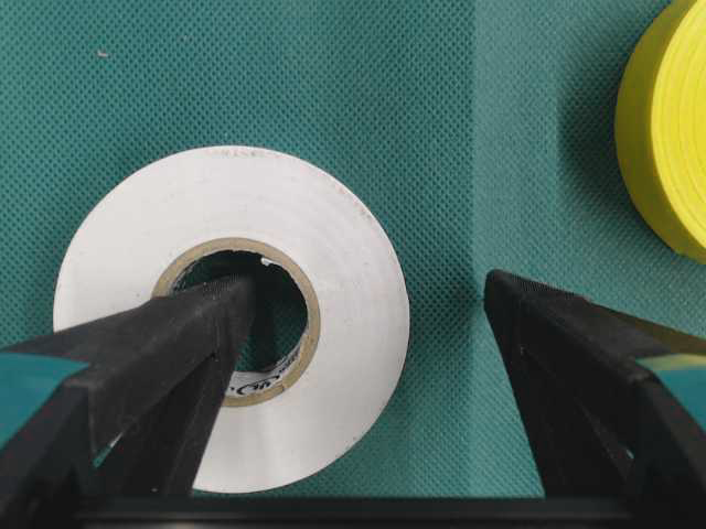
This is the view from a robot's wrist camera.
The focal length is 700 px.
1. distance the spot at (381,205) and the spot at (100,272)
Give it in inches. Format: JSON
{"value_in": 2.6}
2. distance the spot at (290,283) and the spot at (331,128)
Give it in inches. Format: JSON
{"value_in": 1.5}
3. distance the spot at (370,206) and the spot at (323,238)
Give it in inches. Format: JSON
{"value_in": 0.9}
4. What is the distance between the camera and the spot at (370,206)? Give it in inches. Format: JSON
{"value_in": 6.6}
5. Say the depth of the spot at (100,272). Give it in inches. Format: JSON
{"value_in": 5.8}
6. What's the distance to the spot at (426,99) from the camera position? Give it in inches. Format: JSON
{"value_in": 6.5}
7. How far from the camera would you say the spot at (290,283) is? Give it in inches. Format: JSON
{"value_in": 6.6}
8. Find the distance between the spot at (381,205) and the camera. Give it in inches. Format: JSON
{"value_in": 6.6}
